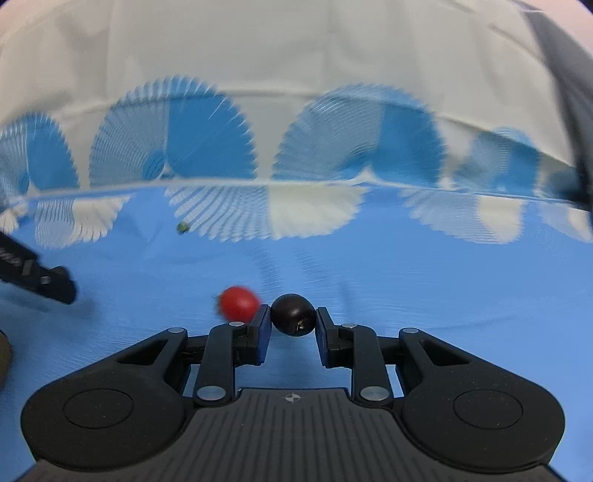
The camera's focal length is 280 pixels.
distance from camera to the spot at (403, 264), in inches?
Close to 10.6 in.
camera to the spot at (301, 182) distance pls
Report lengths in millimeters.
That's 394 mm.
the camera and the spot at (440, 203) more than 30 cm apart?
yes
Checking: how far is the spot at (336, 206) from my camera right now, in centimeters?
I'd estimate 34.2 cm.
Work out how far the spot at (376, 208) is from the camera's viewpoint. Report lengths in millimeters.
343 mm from the camera.
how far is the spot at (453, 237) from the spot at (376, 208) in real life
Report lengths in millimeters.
108 mm or so.
